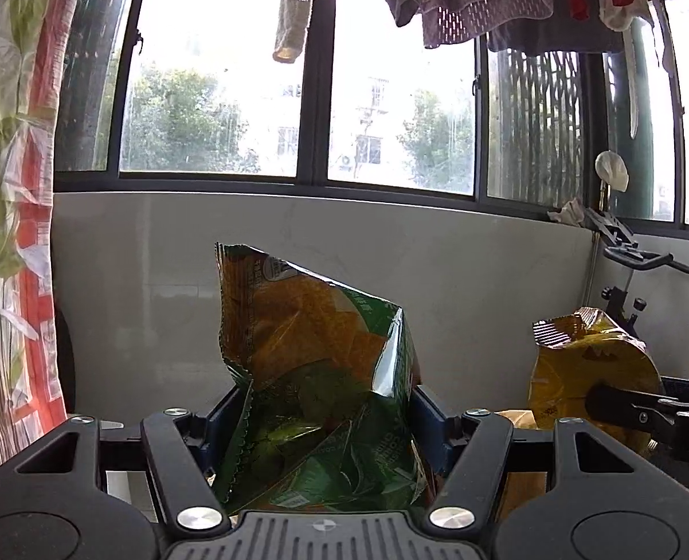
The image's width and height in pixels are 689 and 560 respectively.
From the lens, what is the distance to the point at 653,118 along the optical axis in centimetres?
155.7

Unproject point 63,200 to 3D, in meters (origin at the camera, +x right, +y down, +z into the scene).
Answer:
(-0.914, -0.269, 1.169)

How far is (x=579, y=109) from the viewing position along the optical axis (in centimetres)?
192.4

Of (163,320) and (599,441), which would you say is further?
(163,320)

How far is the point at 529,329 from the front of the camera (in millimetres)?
1757

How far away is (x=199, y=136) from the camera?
1.41 meters

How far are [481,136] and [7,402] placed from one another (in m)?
1.83

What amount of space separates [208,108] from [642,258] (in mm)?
1629

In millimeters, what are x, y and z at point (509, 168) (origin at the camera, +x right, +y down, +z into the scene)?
(754, -507, 1807)

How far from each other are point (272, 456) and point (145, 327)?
1.34 m

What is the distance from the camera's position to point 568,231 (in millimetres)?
1749

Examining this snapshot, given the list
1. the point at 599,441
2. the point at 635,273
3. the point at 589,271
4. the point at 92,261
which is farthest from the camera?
the point at 589,271

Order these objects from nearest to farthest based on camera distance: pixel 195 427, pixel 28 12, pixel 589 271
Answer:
pixel 195 427 < pixel 28 12 < pixel 589 271

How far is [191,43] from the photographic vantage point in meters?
1.33

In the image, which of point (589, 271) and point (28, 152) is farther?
point (589, 271)

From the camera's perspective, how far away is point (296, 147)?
4.981ft

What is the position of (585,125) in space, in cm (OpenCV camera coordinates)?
(127.4, -81.8, 189.8)

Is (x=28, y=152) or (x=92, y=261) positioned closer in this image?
(x=28, y=152)

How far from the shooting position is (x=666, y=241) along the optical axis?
144.5 centimetres

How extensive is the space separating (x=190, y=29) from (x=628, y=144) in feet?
6.75

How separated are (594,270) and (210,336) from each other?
5.531 ft

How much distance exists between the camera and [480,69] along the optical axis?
1.67 m

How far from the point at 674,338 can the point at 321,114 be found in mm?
1663
